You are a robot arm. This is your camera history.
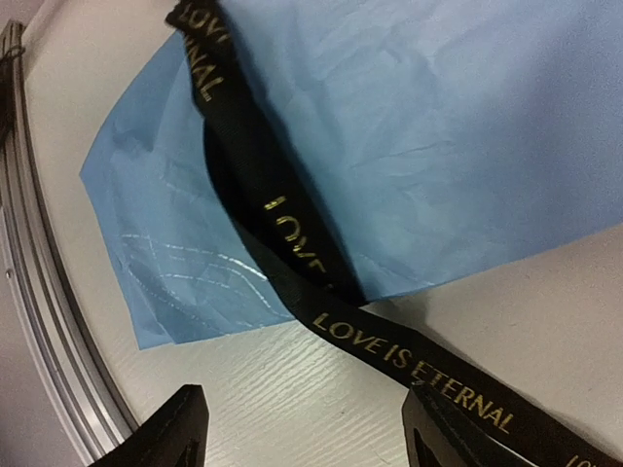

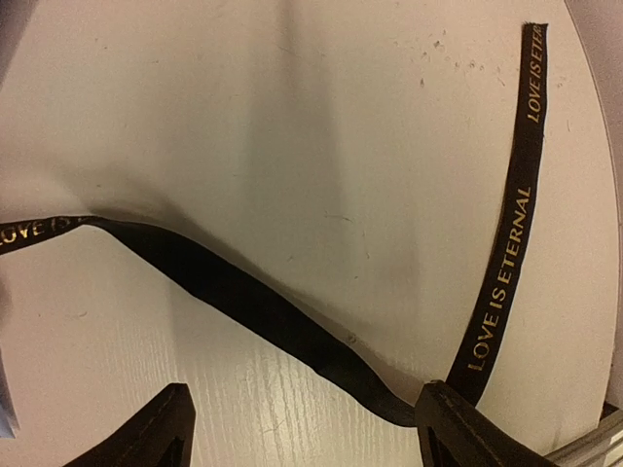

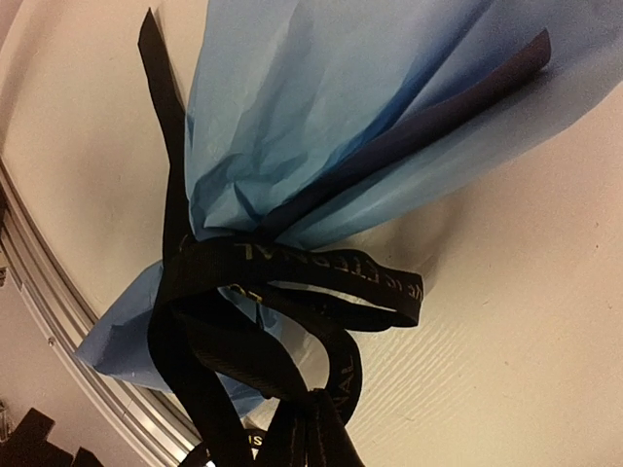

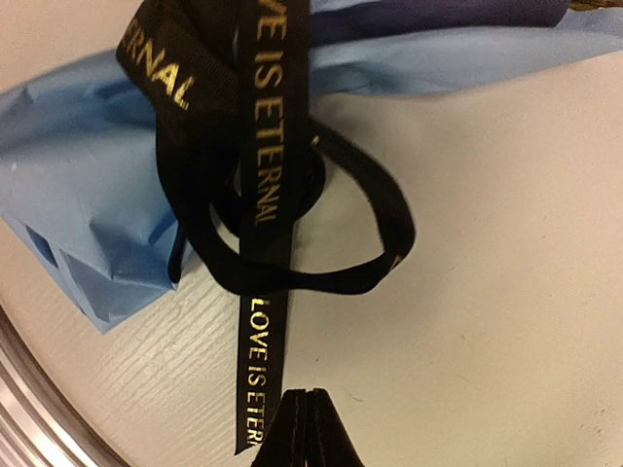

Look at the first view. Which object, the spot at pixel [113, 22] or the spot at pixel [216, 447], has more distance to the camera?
the spot at pixel [113, 22]
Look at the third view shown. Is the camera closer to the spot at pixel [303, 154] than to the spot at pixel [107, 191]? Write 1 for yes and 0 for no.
1
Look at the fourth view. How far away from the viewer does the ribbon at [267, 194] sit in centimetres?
approx. 13.0 cm
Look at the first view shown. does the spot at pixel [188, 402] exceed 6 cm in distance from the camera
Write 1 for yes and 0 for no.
1
